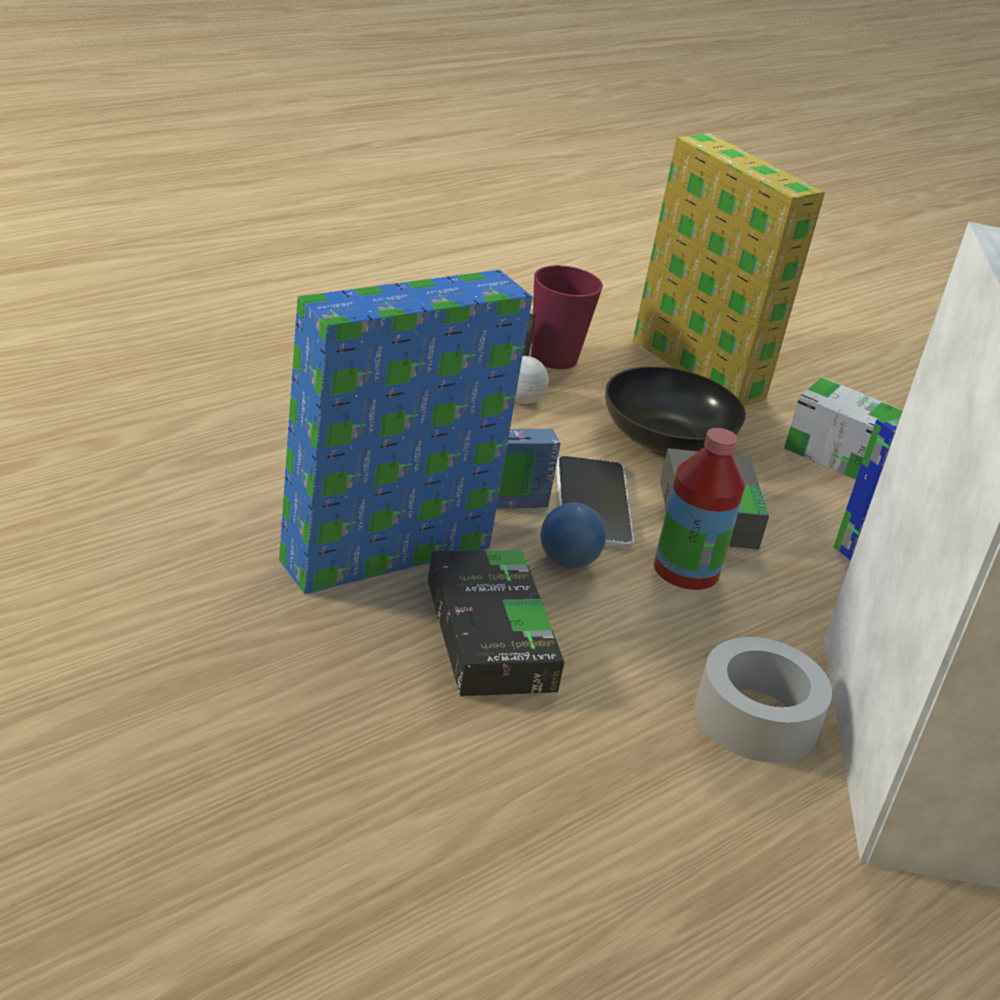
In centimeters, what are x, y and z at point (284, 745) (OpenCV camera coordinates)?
(-17.9, 20.3, 117.6)

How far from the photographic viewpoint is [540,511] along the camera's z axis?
1519mm

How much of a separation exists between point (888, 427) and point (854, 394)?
25.4 cm

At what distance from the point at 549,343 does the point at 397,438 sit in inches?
20.28

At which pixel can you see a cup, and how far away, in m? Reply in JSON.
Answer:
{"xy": [562, 313], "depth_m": 1.738}

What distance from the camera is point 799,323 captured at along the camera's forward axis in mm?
2010

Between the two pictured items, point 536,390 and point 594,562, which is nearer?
point 594,562

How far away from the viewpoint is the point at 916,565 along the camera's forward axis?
1144 millimetres

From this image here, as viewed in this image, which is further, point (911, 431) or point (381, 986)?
point (911, 431)

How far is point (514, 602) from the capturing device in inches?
51.93

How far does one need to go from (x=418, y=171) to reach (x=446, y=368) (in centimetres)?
108.4

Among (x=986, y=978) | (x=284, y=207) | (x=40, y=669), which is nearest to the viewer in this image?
(x=986, y=978)

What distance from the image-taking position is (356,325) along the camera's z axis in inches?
47.36

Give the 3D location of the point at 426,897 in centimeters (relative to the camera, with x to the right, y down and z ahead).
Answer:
(-5.5, 29.8, 106.5)

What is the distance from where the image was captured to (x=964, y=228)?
7.958ft

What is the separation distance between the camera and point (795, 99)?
2.914 m

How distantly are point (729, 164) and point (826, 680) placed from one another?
69.3 centimetres

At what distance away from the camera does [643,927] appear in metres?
1.071
